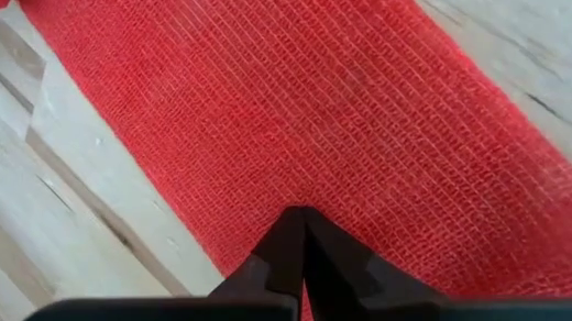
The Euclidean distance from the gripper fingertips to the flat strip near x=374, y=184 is 2.5 cm.
